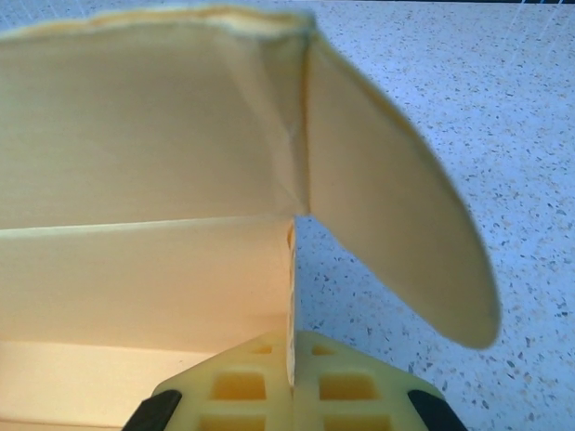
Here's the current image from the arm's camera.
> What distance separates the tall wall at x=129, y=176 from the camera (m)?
0.081
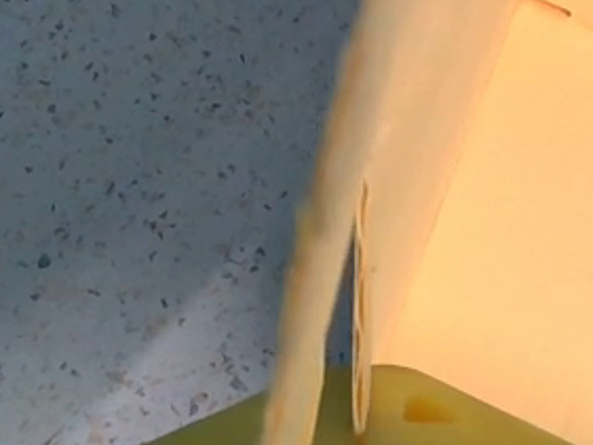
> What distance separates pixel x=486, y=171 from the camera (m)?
0.227
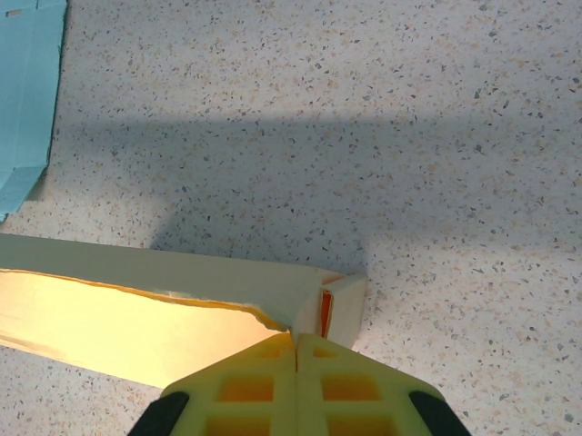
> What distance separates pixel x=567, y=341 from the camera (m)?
0.178
